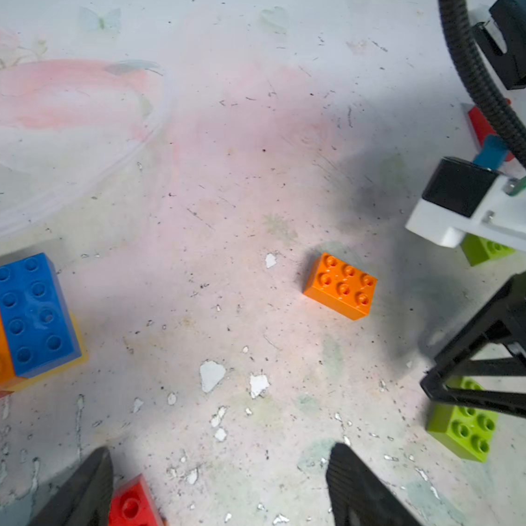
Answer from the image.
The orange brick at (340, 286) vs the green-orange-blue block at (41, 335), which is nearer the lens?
the green-orange-blue block
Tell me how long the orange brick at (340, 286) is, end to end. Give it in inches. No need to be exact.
approx. 2 inches
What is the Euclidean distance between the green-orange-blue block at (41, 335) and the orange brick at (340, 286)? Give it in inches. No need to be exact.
approx. 8 inches
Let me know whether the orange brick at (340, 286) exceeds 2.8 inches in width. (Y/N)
N
